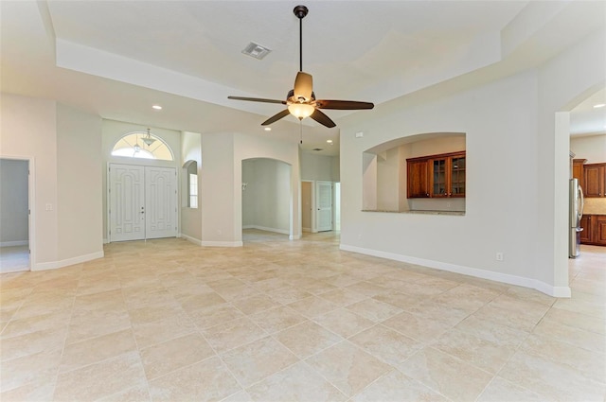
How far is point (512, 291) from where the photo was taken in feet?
11.4

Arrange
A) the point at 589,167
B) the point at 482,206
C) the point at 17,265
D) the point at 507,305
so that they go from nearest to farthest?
the point at 507,305, the point at 482,206, the point at 17,265, the point at 589,167

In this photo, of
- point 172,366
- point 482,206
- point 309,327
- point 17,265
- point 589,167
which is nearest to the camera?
point 172,366

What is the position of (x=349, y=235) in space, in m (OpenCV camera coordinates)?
(1.11, 0.81, 6.27)

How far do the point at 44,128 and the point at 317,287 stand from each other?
5429mm

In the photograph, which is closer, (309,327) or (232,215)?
(309,327)

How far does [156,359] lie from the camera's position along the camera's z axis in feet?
6.74

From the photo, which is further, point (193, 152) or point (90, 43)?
point (193, 152)

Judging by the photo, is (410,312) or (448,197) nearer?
(410,312)

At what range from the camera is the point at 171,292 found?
3525 mm

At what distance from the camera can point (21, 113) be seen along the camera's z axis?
14.6 feet

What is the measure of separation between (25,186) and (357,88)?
946 centimetres

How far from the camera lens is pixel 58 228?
484 centimetres

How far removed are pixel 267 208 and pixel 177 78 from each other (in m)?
6.59

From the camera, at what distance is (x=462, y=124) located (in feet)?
14.2

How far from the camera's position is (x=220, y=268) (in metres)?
4.80

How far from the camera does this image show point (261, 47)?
3.51 meters

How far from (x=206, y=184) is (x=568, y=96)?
6.99 m

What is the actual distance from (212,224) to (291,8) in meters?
5.58

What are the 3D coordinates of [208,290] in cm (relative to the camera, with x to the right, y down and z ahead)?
(-128, 122, 360)

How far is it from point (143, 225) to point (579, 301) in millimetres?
9541

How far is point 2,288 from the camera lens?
3674mm

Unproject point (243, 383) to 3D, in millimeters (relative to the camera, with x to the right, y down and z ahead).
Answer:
(-401, 1239, 1797)
